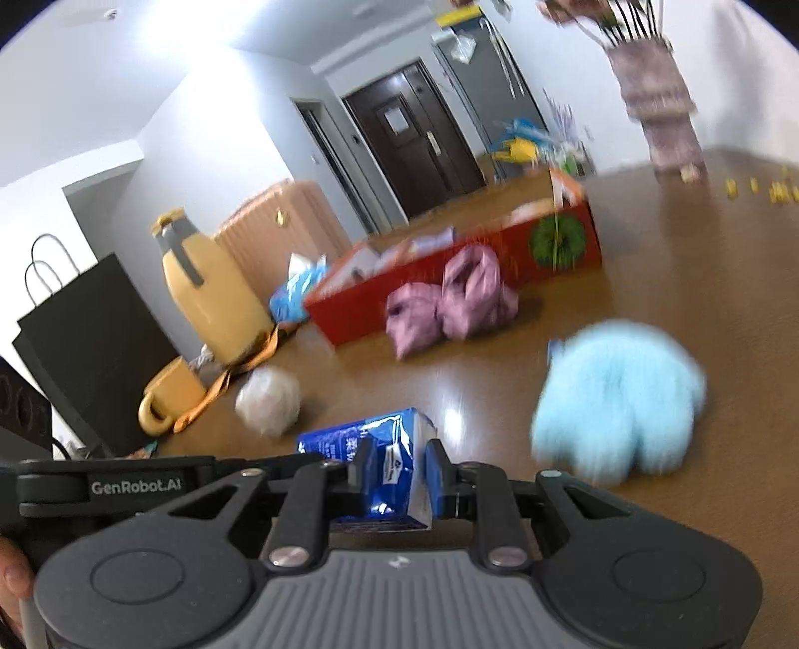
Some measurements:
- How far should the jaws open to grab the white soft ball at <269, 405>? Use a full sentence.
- To grasp the white soft ball at <269, 405>, the gripper must open about 5.9 cm.
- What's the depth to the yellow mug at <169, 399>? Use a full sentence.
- The distance between the lens and the yellow mug at <169, 399> is 51.8 cm.
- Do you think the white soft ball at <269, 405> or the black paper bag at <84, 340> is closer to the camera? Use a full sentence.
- When the white soft ball at <269, 405> and the black paper bag at <84, 340> are compared by distance to the camera, the closer is the white soft ball.
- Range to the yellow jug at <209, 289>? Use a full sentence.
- Seen from the camera, the yellow jug at <209, 289> lies at a depth of 58.6 cm.
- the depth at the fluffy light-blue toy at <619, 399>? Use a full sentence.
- The fluffy light-blue toy at <619, 399> lies at roughly 14.8 cm from the camera.
